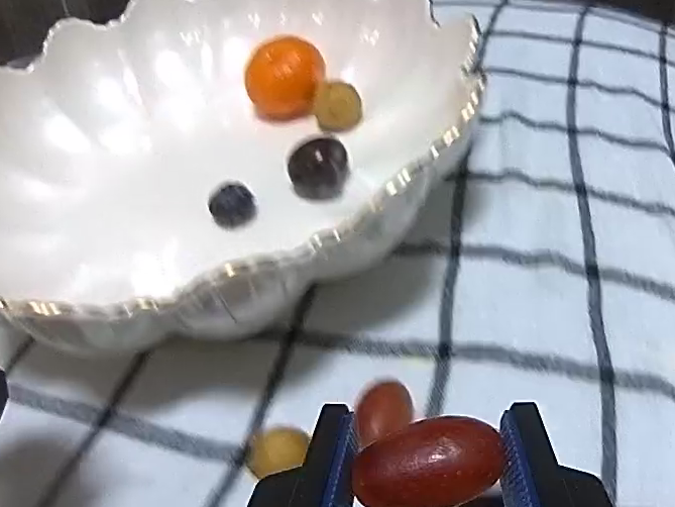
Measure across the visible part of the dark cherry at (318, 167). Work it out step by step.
Actual span ≈ 2.9 cm
Edges: (318, 136), (318, 199)
Span in pixels = 199 - 136 = 63 px
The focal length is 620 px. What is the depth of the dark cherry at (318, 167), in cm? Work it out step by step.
Distance = focal length * actual span / span in pixels = 620 * 2.9 / 63 = 28.5 cm
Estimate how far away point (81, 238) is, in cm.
27.3
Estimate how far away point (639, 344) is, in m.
0.22
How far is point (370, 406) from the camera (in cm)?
19.9
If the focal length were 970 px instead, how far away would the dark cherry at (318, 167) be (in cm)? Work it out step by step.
Distance = focal length * actual span / span in pixels = 970 * 2.9 / 63 = 44.7 cm
